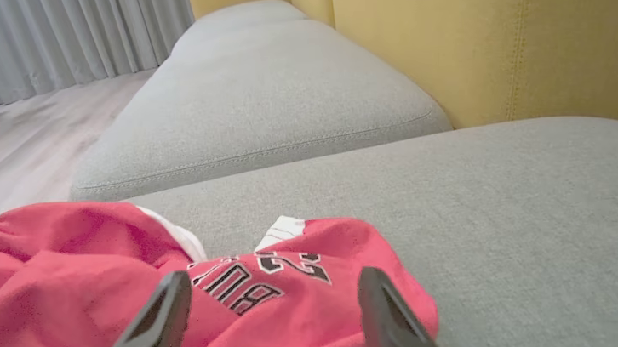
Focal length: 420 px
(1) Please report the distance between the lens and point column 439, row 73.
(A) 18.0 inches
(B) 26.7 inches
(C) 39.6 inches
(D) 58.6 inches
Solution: B
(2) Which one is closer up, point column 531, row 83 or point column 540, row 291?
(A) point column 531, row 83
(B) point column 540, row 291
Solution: B
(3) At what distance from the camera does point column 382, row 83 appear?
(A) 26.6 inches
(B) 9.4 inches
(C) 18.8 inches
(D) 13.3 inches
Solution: A
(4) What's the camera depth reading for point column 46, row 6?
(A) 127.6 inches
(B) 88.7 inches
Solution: A
